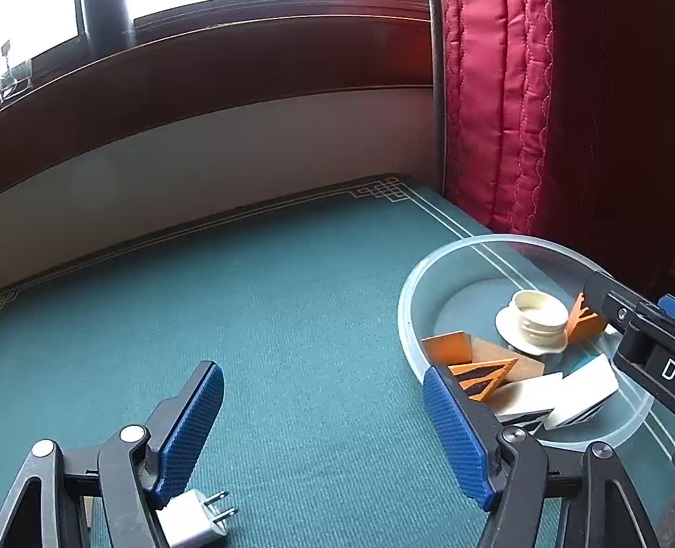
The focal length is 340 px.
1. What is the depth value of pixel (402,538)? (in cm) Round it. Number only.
14
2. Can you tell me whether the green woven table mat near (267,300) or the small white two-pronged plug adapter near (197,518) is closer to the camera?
small white two-pronged plug adapter
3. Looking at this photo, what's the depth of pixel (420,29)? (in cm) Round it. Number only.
39
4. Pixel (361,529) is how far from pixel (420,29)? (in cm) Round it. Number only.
58
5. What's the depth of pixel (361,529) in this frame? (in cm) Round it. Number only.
15
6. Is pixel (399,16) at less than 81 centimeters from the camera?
yes
